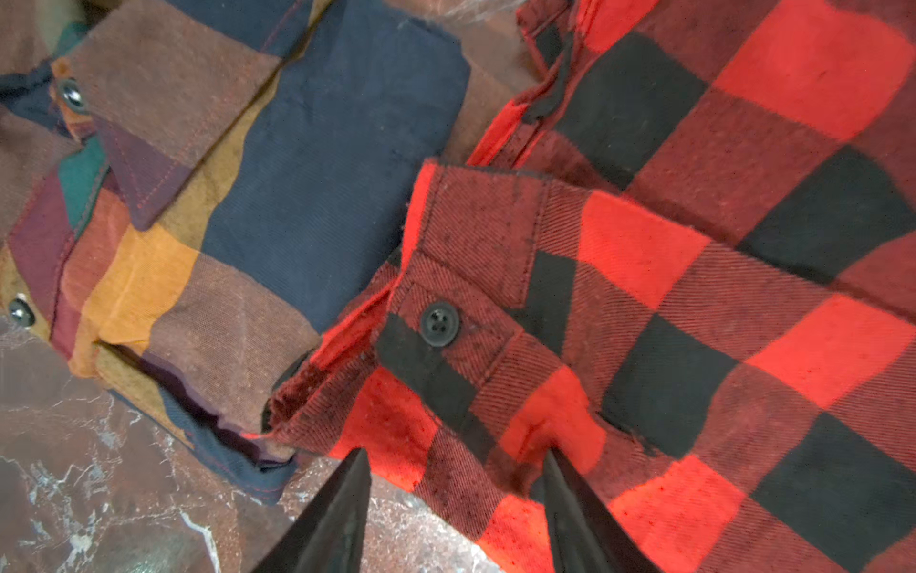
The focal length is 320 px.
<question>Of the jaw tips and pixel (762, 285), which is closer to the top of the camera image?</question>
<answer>pixel (762, 285)</answer>
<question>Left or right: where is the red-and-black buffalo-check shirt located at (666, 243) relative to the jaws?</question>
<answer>right</answer>
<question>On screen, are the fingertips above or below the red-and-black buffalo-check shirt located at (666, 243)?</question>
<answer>below</answer>
